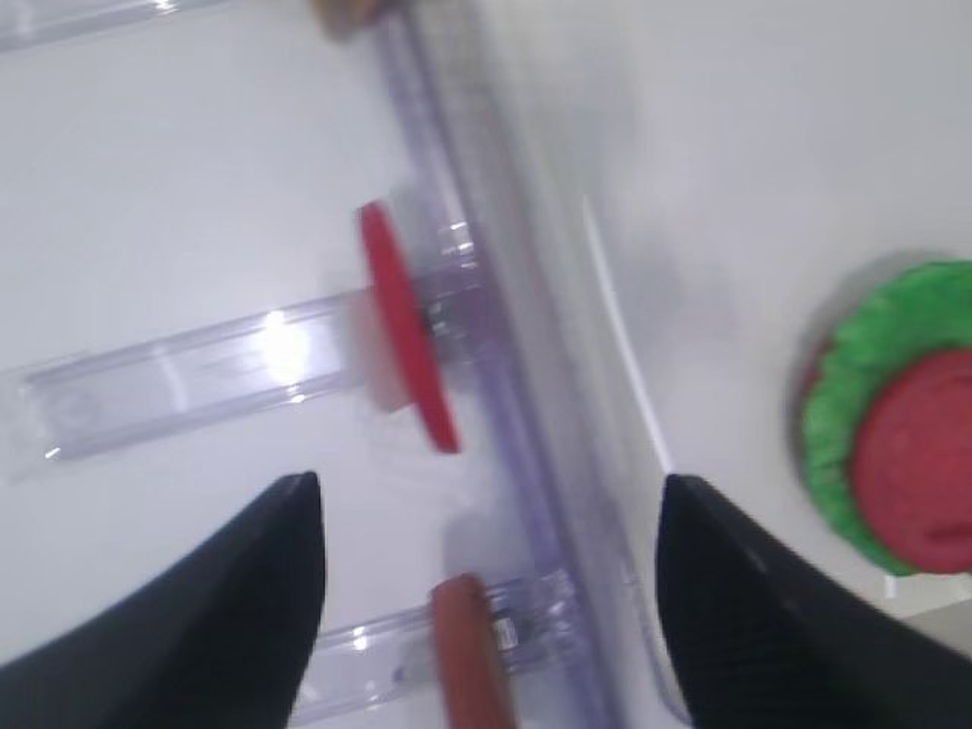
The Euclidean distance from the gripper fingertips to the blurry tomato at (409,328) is 8 cm.
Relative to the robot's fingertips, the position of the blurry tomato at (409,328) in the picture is higher.
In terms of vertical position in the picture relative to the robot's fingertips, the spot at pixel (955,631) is further down.
